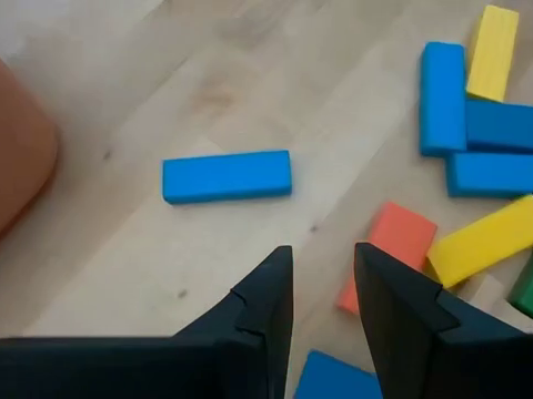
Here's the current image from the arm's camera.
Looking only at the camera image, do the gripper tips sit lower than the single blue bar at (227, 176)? Yes.
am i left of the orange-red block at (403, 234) Yes.
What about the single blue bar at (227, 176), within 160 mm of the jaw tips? Yes.
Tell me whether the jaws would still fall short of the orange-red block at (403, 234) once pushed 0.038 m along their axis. Yes.
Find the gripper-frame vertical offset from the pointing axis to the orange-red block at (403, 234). Down: 23 mm.
